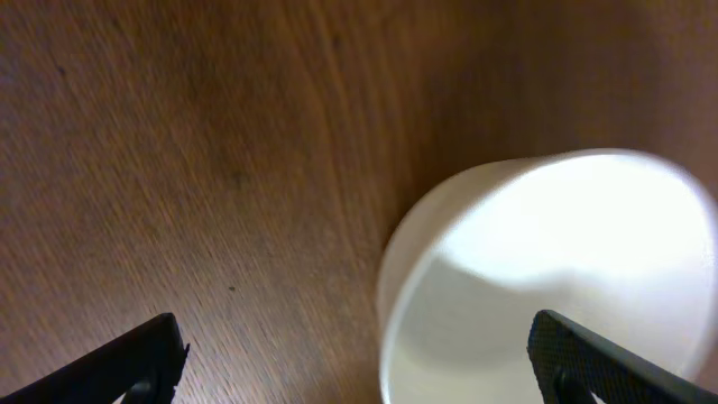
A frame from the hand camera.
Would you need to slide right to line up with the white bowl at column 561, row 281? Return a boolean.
true

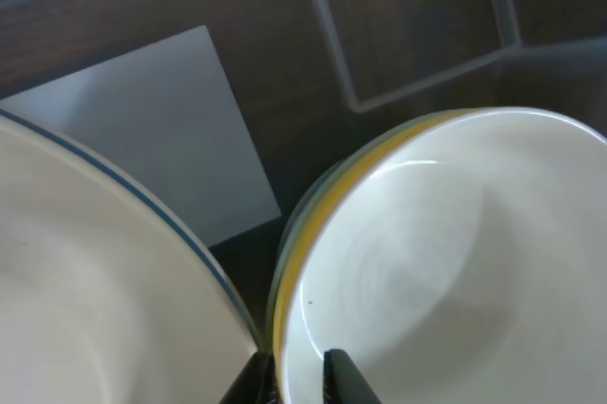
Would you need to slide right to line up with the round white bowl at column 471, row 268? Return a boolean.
true

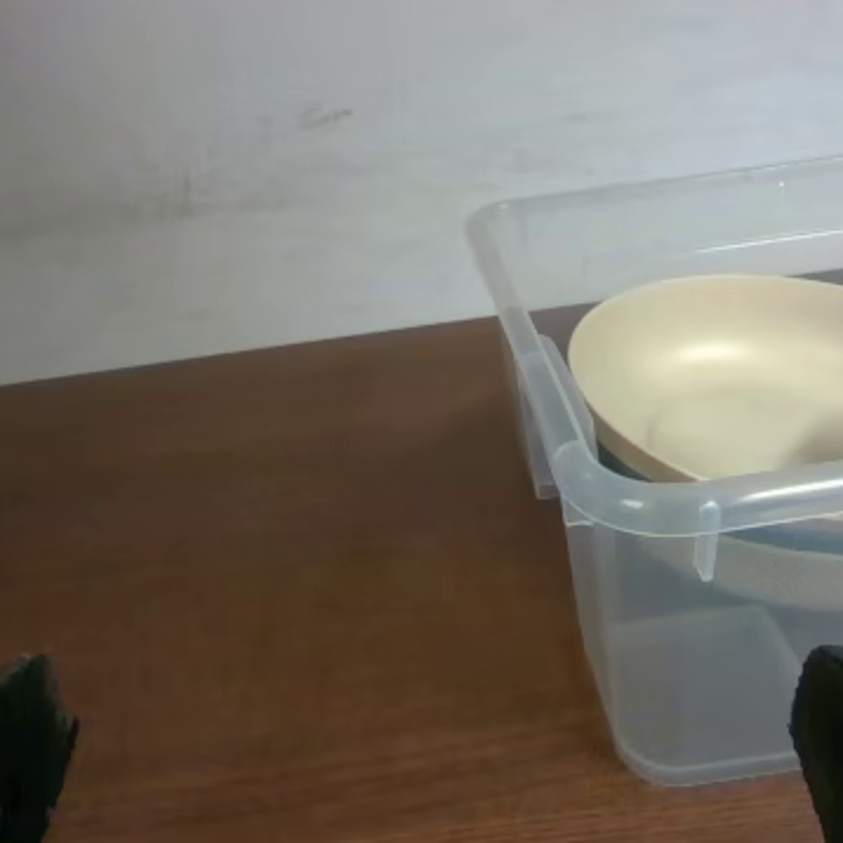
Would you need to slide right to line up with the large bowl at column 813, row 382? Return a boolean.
true

